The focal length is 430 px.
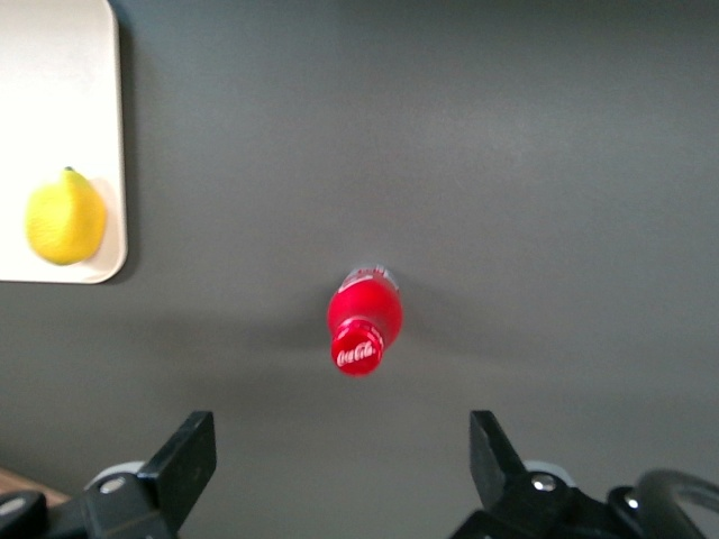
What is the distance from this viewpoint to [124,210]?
398 millimetres

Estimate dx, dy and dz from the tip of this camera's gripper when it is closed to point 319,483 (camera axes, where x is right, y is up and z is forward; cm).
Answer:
(-3.5, -15.7, 27.0)

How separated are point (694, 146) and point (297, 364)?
0.40 meters

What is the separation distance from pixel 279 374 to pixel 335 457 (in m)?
0.10

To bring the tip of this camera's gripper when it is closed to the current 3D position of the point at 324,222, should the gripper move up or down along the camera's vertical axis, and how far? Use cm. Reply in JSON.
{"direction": "up", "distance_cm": 9.6}

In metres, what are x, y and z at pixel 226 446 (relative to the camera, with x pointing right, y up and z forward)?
(-0.136, -0.174, 0.424)

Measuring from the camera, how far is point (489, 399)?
40.7 cm

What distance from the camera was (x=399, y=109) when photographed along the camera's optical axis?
0.38 m

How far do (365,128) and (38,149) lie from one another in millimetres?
303

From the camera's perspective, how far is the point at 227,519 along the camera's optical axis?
1.424ft

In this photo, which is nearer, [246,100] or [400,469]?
[246,100]

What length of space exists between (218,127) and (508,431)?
39.0 cm

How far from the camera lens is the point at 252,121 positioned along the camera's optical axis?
38.5cm

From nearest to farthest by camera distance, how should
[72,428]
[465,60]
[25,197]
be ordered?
[465,60] → [25,197] → [72,428]

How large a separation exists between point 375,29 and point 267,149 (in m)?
0.14

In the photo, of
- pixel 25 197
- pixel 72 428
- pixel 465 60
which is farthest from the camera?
pixel 72 428

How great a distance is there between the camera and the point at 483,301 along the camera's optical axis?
396mm

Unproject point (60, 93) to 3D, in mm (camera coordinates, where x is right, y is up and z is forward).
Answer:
(-276, 160, 389)

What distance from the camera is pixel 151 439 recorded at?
0.43 meters

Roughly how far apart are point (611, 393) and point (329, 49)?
40.4 cm

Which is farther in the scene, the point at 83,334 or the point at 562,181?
the point at 83,334

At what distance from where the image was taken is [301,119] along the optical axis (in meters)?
0.38

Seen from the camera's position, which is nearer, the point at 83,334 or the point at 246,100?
the point at 246,100

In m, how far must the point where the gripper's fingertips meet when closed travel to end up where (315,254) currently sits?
0.25

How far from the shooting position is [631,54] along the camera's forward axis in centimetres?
36.4

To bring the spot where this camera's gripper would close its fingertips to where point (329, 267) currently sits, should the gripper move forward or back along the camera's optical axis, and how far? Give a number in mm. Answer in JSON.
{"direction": "forward", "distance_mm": 243}

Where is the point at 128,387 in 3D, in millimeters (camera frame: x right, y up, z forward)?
(-232, -116, 422)
